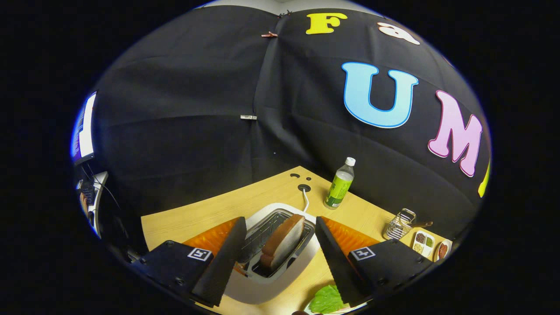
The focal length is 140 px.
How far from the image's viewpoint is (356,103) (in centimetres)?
48.9

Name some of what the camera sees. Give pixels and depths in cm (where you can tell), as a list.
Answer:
- monitor (83,131)
- white toaster (256,286)
- green bottle (339,186): 43.0 cm
- green leaf (326,299)
- wooden table (206,212): 38.6 cm
- small wire rack (399,224)

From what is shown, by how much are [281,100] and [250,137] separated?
0.30 meters

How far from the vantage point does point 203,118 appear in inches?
22.43

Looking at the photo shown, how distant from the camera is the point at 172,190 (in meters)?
0.57

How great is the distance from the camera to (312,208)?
0.47m

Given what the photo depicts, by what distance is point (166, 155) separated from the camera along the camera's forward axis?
50.2 cm

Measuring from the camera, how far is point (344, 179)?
0.42 m

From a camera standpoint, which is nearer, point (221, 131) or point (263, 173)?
point (221, 131)

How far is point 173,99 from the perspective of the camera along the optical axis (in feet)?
1.39

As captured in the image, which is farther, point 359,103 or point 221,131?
point 221,131

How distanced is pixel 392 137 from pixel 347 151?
0.22 meters

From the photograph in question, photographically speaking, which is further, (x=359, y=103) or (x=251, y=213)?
(x=359, y=103)

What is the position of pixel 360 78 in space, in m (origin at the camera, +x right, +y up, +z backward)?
(0.321, 0.408, -0.429)

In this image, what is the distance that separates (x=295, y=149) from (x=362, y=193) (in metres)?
0.43

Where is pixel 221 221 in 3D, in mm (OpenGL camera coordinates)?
(-186, -198, -368)

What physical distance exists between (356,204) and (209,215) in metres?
0.53

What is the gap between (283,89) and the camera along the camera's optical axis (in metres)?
0.71
